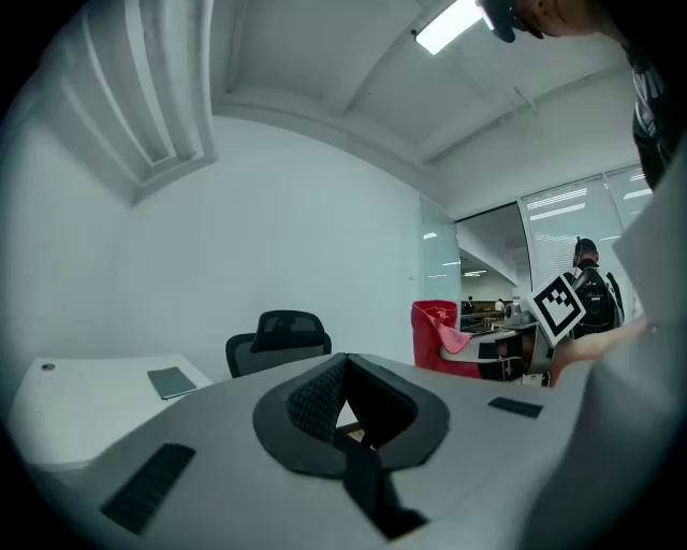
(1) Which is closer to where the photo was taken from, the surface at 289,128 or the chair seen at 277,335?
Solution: chair seen at 277,335
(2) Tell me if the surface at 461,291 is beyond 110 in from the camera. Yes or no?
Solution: no
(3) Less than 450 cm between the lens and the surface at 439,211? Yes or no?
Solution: yes
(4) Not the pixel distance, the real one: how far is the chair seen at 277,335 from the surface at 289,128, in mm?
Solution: 1645
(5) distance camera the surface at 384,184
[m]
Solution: 1.529
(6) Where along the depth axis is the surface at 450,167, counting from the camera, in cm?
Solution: 192.6
